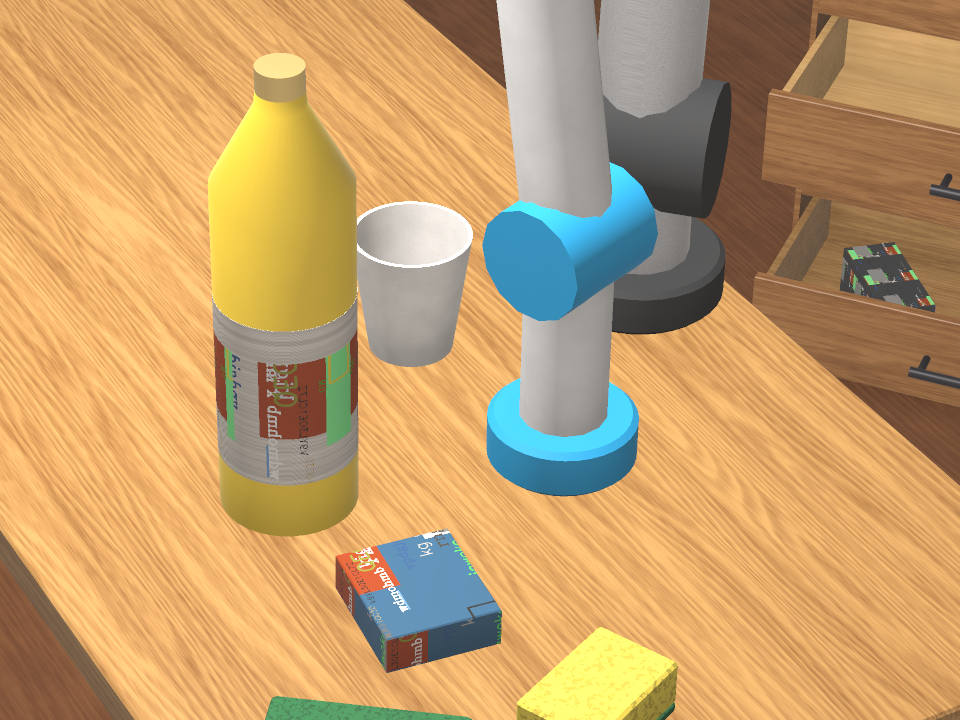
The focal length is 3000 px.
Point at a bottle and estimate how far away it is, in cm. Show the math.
Position in the image: (285, 312)
Opposite edges: (212, 295), (356, 293)
Size in pixels = √((356 - 212)² + (295 - 293)²) = 144 px
Real size ≈ 8.6 cm
Distance from the camera = focal length × real size / size in pixels = 3000 × 8.6 / 144 = 179.2 cm
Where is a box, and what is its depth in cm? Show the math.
Position in the image: (418, 600)
Opposite edges: (353, 616), (482, 582)
Size in pixels = √((482 - 353)² + (616 - 582)²) = 133 px
Real size ≈ 8.0 cm
Distance from the camera = focal length × real size / size in pixels = 3000 × 8.0 / 133 = 180.5 cm
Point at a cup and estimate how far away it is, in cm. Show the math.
Position in the image: (411, 279)
Opposite edges: (415, 202), (415, 366)
Size in pixels = 366 - 202 = 164 px
Real size ≈ 11.1 cm
Distance from the camera = focal length × real size / size in pixels = 3000 × 11.1 / 164 = 203.0 cm
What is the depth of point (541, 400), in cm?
189.3
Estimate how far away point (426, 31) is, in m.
2.409
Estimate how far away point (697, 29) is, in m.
1.978
